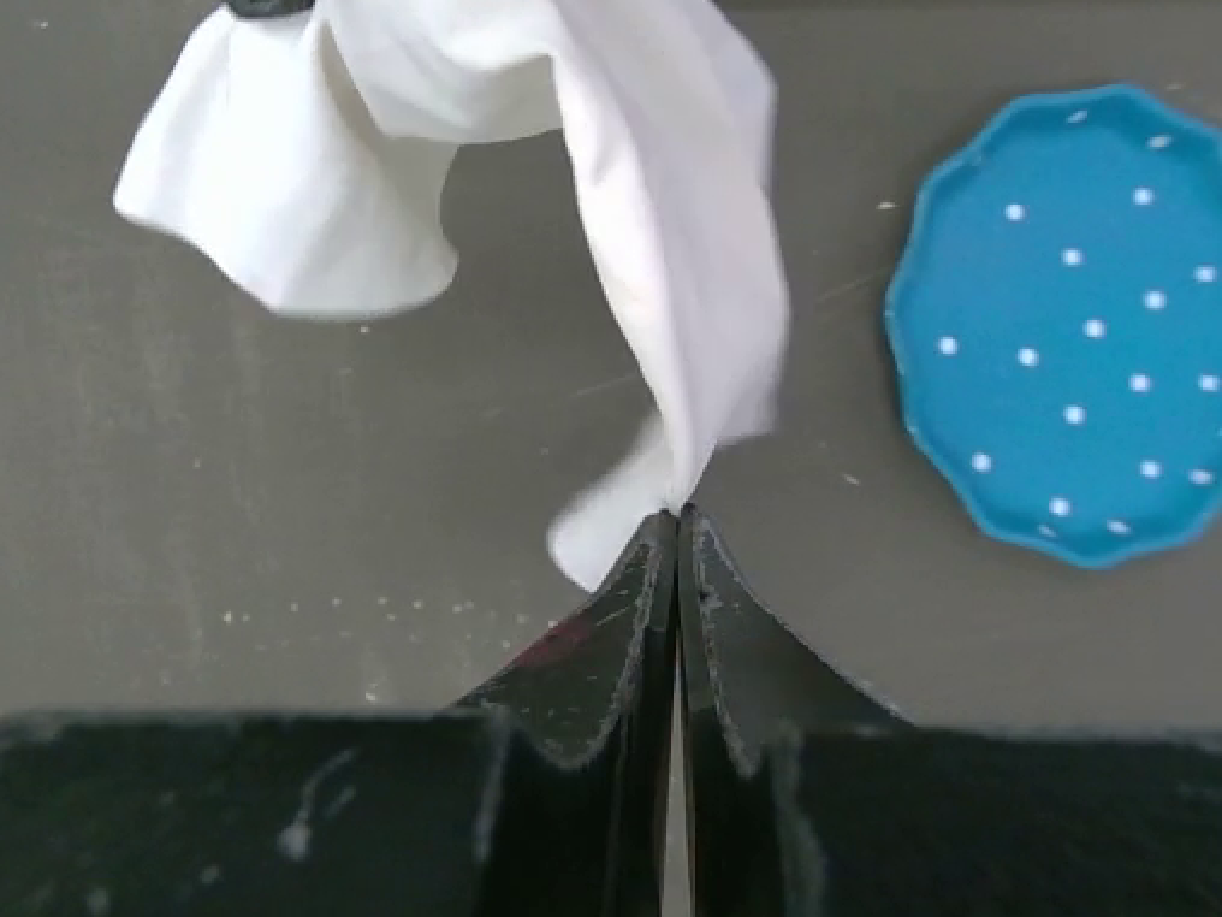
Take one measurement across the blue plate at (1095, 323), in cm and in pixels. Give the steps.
True size ~ 19.3 cm
Opposite edges: (1024, 545), (1163, 107)
Apparent size = sqrt((1163 - 1024)**2 + (545 - 107)**2) = 460 px
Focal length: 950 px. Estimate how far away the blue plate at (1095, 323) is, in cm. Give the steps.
Distance = focal length * true size / apparent size = 950 * 19.3 / 460 = 39.9 cm
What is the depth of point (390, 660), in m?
0.34
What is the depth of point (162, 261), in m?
0.32
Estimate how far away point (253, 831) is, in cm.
3.1
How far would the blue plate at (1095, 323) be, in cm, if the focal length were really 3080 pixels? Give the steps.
Distance = focal length * true size / apparent size = 3080 * 19.3 / 460 = 129.2 cm
